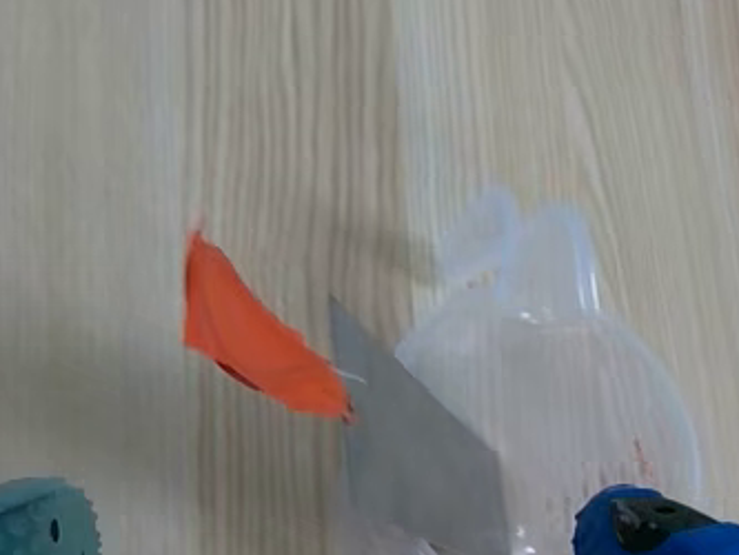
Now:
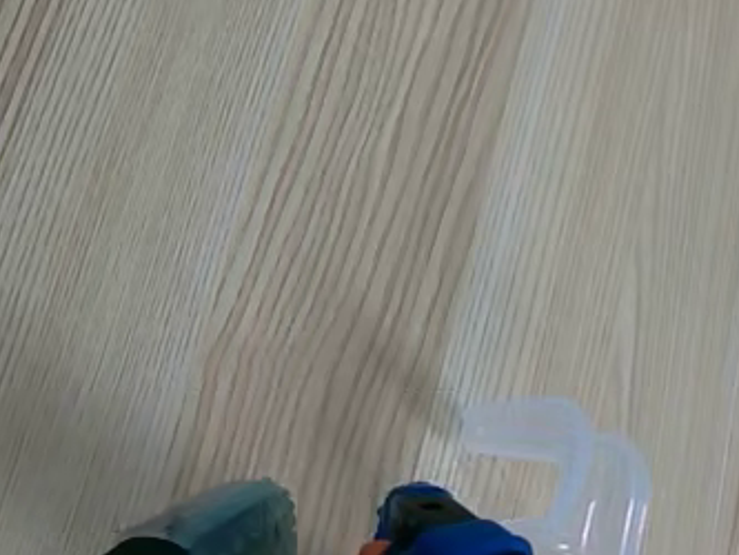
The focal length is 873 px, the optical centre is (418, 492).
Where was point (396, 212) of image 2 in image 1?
[318, 105]
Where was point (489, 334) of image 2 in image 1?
[443, 181]
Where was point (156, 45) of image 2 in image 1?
[62, 44]
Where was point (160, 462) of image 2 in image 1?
[181, 379]
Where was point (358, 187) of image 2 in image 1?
[276, 96]
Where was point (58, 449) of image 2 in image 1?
[93, 393]
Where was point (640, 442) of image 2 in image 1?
[630, 231]
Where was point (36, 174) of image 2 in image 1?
[2, 182]
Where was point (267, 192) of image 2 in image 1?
[197, 129]
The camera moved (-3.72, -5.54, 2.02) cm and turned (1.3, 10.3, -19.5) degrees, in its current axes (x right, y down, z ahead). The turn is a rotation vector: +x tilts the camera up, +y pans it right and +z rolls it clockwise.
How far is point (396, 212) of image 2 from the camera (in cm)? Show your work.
In image 1: (318, 105)
Lens distortion: small
With the camera's turn undone = (318, 105) rotated by (-1.3, -10.3, 19.5) degrees = (295, 82)
Shift in y = 82 - 212 = -130 px
Pixels from centre = 82 - 492 = -410 px
Depth = (focal length * move down - pixels from centre * move ahead) / shift = (873 * (-5.54) - (-410) * 2.02) / (-130) = (-4836.42 - (-828.2)) / (-130) = -4008.22 / (-130) = 30.8 cm
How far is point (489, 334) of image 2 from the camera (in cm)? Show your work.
In image 1: (443, 181)
Lens distortion: small
With the camera's turn undone = (443, 181) rotated by (-1.3, -10.3, 19.5) degrees = (388, 202)
Shift in y = 202 - 334 = -132 px
Pixels from centre = 202 - 492 = -290 px
Depth = (focal length * move down - pixels from centre * move ahead) / shift = (873 * (-5.54) - (-290) * 2.02) / (-132) = (-4836.42 - (-585.8)) / (-132) = -4250.62 / (-132) = 32.2 cm
